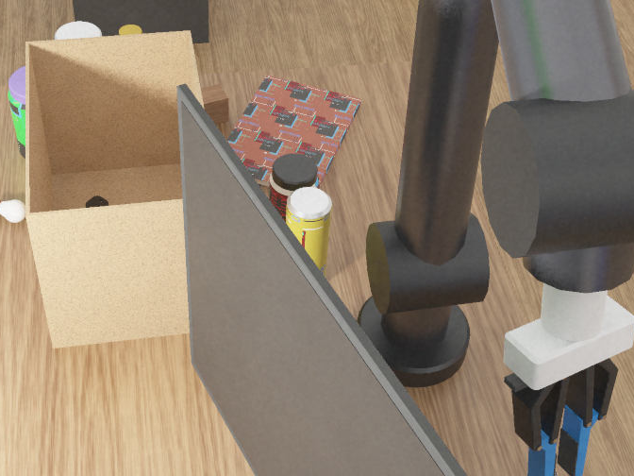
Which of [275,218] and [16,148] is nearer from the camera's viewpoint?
[275,218]

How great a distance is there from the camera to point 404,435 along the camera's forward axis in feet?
2.146

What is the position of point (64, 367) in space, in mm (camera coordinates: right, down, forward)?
(-291, 150, 1216)

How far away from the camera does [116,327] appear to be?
4.029 feet

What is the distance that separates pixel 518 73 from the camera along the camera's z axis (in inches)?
27.86

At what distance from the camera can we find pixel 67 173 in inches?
56.48

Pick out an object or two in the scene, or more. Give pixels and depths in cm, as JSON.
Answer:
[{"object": "book", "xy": [291, 126], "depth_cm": 151.5}, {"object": "bulb", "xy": [8, 209], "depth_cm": 135.0}]

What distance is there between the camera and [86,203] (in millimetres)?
1393

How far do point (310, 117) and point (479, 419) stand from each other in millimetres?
539

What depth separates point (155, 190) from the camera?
55.96 inches

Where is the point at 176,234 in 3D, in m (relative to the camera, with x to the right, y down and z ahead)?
(-0.151, -0.004, 1.136)

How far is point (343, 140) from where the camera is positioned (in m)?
1.517

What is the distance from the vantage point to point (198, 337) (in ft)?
3.414

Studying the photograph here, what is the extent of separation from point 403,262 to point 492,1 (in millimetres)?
409

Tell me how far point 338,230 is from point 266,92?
0.946 feet

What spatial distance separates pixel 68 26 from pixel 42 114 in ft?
0.492

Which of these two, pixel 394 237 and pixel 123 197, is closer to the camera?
pixel 394 237
